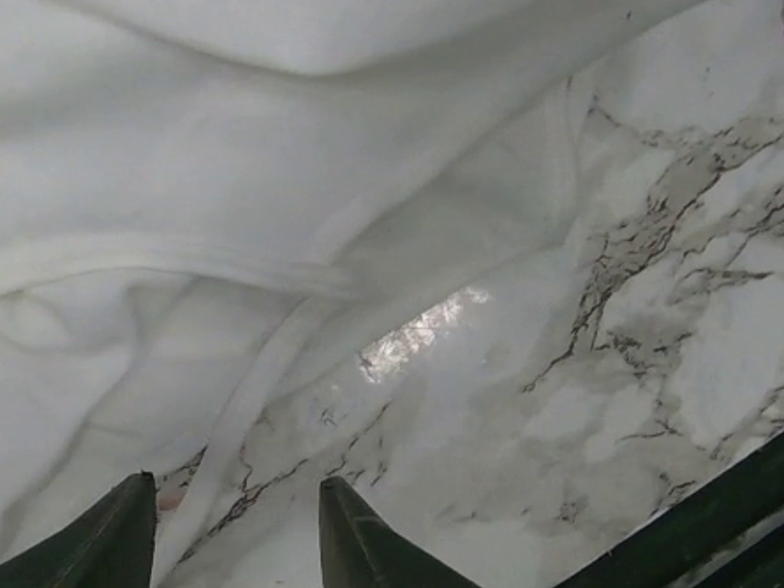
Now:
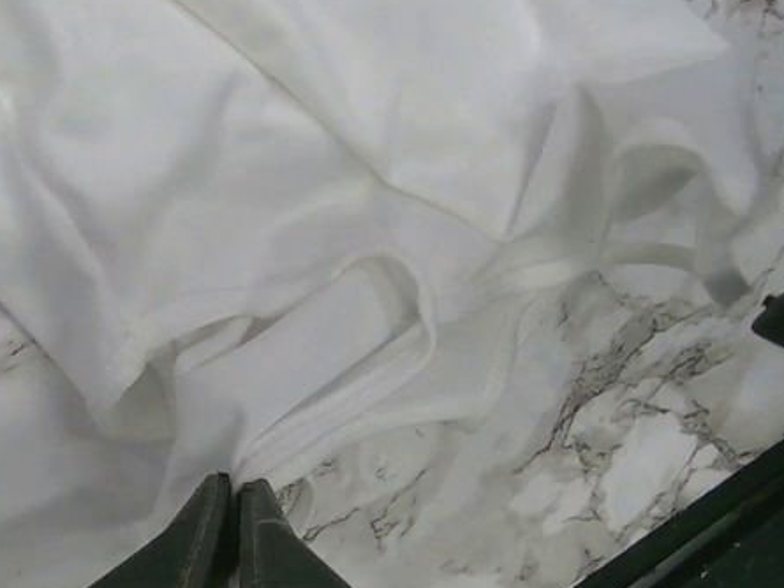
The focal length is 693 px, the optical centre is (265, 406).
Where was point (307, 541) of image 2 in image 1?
[248, 503]
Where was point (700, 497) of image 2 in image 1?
out of view
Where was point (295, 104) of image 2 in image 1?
[82, 17]
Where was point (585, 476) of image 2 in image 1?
[640, 380]
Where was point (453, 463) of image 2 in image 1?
[427, 391]
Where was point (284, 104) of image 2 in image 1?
[67, 20]
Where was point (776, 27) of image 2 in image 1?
out of view
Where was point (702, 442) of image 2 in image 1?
out of view
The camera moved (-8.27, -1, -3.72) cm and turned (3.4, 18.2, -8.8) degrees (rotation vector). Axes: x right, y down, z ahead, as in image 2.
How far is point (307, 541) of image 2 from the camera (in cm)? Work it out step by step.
Same point in image 1: (248, 503)
Lens distortion: small
Corrected for the turn = (248, 503) rotated by (-3.4, -18.2, 8.8) degrees = (-2, 531)
Parallax in x = -2 - 307 = -309 px
Pixels from centre = -2 - 265 = -267 px
Depth = (focal length × move right - pixels from centre × move ahead) / parallax = (693 × (-8.27) - (-267) × (-3.72)) / (-309) = (-5731.11 - 993.24) / (-309) = -6724.35 / (-309) = 21.8 cm
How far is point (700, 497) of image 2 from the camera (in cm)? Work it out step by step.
Same point in image 1: out of view, so can't triangulate
Depth ≈ 30.0 cm
